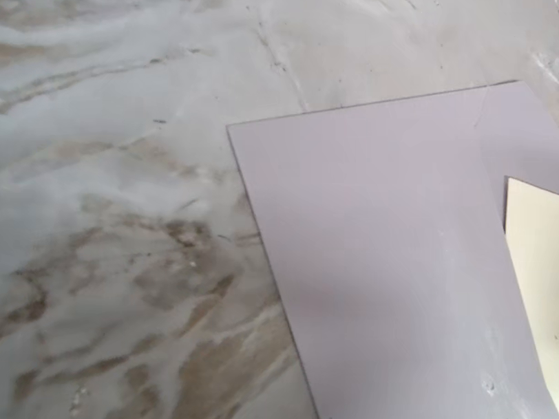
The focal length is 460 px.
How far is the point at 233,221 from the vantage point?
5.53 inches

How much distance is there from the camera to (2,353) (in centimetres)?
11.9

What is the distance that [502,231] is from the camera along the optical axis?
0.16 meters

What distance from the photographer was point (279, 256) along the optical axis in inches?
5.52

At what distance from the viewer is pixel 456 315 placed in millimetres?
149

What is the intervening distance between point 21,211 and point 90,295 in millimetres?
25

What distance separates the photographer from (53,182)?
13.2 centimetres

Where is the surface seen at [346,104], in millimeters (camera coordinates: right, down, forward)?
(24, -33, 162)

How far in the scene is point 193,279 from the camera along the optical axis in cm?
13.3

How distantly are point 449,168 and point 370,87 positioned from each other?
4.0 centimetres

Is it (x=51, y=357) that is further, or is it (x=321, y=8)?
(x=321, y=8)

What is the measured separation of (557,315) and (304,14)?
0.461 feet

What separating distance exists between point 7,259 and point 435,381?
0.394 ft

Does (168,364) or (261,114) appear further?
(261,114)

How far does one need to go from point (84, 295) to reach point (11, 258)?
0.02 m

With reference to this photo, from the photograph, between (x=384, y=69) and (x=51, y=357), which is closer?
(x=51, y=357)

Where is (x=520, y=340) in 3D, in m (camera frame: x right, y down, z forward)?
(0.087, 0.045, 0.152)

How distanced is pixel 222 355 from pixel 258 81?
80mm

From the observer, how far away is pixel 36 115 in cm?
13.6

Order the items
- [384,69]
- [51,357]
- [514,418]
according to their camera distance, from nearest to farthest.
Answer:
[51,357] < [514,418] < [384,69]

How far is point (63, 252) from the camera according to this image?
128 mm

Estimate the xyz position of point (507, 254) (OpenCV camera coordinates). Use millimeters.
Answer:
(87, 16, 161)

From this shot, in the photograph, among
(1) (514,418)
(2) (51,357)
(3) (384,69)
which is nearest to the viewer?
(2) (51,357)
